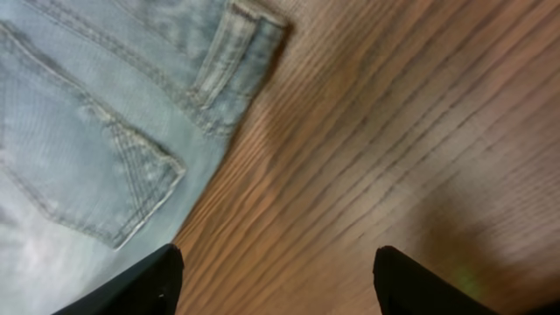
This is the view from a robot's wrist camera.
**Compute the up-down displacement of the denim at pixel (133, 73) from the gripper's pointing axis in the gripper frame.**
up: 46 millimeters

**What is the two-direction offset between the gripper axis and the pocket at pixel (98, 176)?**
left: 131 millimeters and down: 27 millimeters

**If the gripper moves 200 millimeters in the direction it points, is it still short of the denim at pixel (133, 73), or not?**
no

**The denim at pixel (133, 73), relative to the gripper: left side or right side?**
left

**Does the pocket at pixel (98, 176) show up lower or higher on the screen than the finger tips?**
higher

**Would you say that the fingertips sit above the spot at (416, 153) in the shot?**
no

